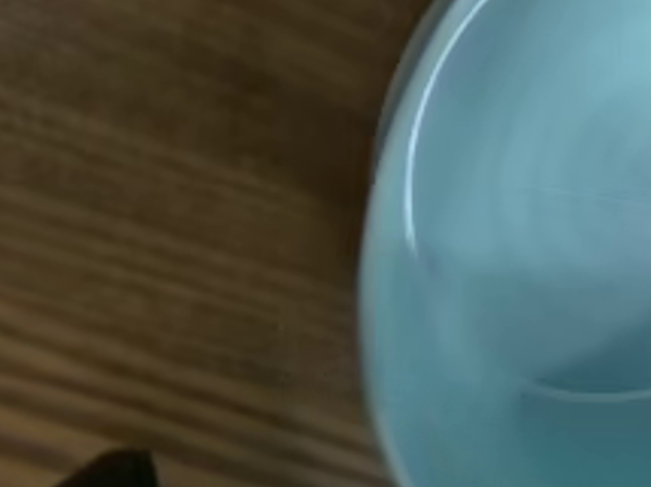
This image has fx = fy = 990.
point (489, 415) distance to camera ... 15.9 cm
true distance point (482, 158) to point (267, 198) ... 3.3 cm
point (482, 158) depth (from camera) ... 15.2 cm
